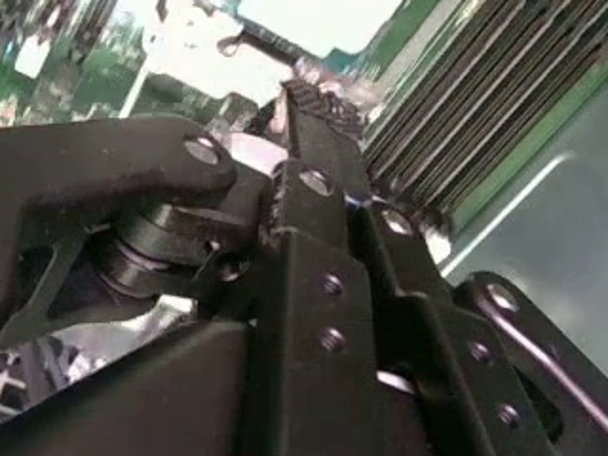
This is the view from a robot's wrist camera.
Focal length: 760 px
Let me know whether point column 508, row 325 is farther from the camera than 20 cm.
no

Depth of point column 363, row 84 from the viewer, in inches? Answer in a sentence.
The depth of point column 363, row 84 is 8.7 in.

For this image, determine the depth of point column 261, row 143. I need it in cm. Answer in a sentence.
From where the picture was taken, point column 261, row 143 is about 13.9 cm away.

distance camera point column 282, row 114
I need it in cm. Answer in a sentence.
From where the picture was taken, point column 282, row 114 is about 14.7 cm away.

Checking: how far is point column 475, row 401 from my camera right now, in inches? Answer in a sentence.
The camera is separated from point column 475, row 401 by 3.4 in.

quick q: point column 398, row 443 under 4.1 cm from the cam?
no

